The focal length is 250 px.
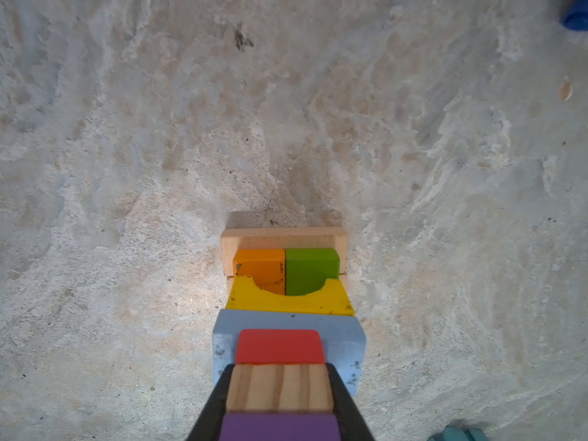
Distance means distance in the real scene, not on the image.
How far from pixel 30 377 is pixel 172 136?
0.22 metres

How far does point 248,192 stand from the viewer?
15.1cm

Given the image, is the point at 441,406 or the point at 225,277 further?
the point at 441,406

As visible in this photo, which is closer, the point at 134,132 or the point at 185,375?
the point at 134,132

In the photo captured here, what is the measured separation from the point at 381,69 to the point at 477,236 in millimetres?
117

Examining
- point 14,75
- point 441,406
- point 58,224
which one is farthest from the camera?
point 441,406

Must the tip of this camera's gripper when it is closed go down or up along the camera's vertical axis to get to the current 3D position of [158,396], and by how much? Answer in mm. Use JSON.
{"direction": "down", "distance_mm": 80}

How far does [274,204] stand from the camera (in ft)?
0.50

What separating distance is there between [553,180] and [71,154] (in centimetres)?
28.7

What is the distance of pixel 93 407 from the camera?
190 millimetres

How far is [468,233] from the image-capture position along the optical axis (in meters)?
0.17

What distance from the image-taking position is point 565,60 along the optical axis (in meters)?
0.14

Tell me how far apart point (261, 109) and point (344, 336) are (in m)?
0.12

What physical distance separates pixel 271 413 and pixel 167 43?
0.517ft

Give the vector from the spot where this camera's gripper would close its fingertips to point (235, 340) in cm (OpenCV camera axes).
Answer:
(-1.6, -1.3, 0.1)

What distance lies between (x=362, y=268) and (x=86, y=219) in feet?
0.59

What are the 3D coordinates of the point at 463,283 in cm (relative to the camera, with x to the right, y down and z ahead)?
(11.9, 4.3, 18.0)

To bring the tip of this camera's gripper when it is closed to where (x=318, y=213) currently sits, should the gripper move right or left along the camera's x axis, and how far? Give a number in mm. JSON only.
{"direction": "right", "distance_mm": 21}

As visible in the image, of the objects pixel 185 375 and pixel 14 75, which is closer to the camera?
pixel 14 75

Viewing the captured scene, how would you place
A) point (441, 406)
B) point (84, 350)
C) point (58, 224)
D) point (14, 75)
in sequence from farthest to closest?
point (441, 406), point (84, 350), point (58, 224), point (14, 75)

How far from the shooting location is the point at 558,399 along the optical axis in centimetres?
22.0

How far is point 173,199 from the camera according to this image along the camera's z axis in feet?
0.49

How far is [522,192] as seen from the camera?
0.16 metres

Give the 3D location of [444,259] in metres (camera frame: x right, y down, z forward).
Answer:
(0.102, 0.026, 0.173)

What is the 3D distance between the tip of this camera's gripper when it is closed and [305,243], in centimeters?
7.2

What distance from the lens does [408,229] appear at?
0.17m

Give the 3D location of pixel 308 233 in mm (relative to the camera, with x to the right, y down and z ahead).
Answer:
(8, 8, 148)
